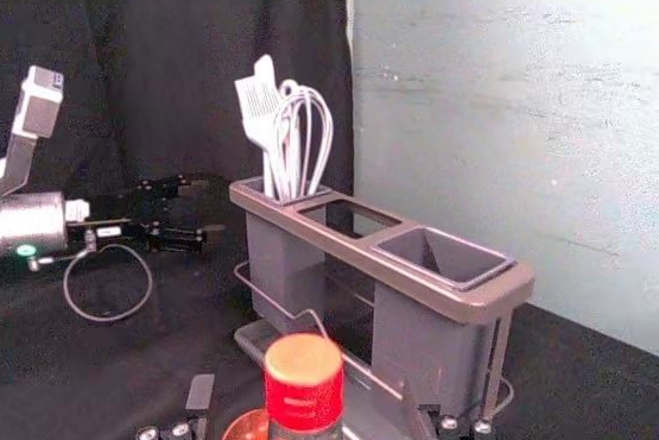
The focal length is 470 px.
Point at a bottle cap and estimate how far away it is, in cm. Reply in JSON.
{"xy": [304, 362], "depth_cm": 17.0}
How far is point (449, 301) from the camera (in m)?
0.226
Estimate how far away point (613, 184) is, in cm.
66.5
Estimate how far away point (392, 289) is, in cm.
27.0
